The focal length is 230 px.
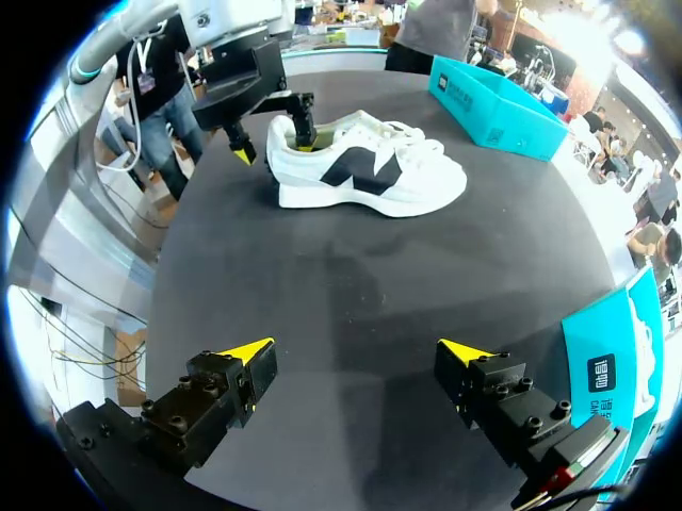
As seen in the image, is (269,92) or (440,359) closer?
(440,359)

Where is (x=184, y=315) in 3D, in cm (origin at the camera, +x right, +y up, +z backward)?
(-23.5, -7.4, -23.6)

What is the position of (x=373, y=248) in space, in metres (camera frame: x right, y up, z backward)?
(0.022, 0.017, -0.286)

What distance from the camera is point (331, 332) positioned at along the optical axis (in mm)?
238

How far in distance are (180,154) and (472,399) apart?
2371 mm

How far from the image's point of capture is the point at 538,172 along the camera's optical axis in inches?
15.72

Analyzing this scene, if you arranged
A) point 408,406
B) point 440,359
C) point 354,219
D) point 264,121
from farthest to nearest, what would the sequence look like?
1. point 264,121
2. point 354,219
3. point 408,406
4. point 440,359

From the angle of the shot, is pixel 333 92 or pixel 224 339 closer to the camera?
pixel 224 339

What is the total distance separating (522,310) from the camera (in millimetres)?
248

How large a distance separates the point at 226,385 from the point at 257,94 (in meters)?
0.224

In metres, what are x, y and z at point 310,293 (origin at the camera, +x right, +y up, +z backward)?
(-0.053, -0.037, -0.258)

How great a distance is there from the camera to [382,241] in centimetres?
29.1

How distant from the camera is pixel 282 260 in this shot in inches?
10.88

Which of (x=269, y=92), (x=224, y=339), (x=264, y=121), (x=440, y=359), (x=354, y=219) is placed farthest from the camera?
(x=264, y=121)

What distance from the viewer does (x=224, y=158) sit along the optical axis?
38.0cm

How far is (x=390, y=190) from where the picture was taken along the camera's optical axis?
0.278 m

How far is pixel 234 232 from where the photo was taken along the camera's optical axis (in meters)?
0.295

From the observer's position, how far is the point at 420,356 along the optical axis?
8.94 inches

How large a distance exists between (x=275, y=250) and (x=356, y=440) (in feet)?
0.825

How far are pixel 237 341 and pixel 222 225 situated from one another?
0.181 metres

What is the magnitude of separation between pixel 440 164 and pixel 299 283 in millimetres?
250

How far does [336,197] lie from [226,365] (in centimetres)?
25.6
